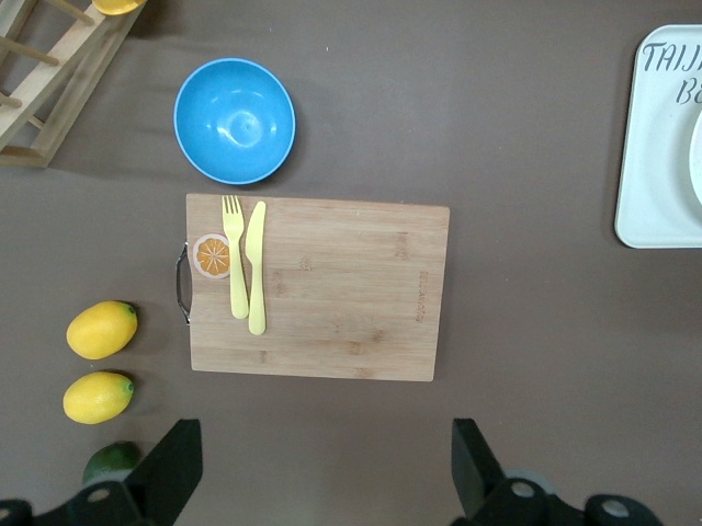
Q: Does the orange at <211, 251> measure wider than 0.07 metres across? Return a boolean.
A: False
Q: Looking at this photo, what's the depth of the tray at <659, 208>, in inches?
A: Around 21.6 inches.
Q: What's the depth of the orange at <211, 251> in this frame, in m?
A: Around 0.537 metres.
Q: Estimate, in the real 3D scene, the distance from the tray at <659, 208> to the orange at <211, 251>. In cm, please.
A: Around 58.2 centimetres.
